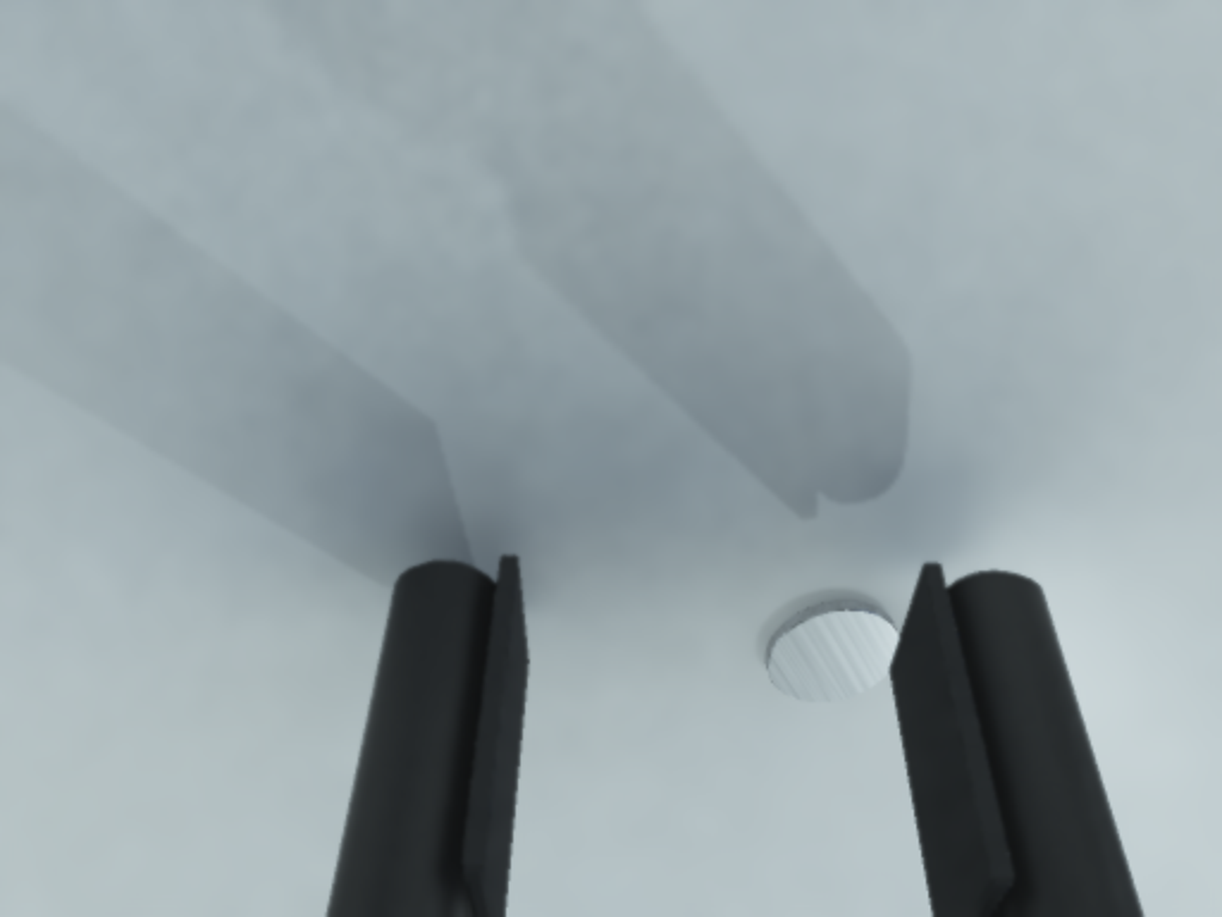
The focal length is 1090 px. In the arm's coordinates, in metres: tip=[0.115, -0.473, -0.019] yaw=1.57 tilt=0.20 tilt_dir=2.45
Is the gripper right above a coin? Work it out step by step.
Coin: at (831, 650)
Going straight down, the gripper lands at: (698, 551)
Offset right in the image ≈ 0.020 m
Offset up in the image ≈ -0.019 m
Image right, in the arm's axes = (cos(yaw), sin(yaw)) = (cos(1.57), sin(1.57)) = (0.001, 1.000)
Image up, in the arm's axes = (-sin(yaw), cos(yaw)) = (-1.000, 0.001)
Move = offset right · image right + offset up · image up = 0.020 · (0.001, 1.000) + (-0.019) · (-1.000, 0.001) = (0.019, 0.020) m
Target = tip + move = (0.115, -0.473) + (0.019, 0.020) = (0.134, -0.453) m
Length of the move = √(0.019² + 0.020²) = 0.028 m
Lined up (within 0.02 m)? 0.028 ≥ 0.02, so no
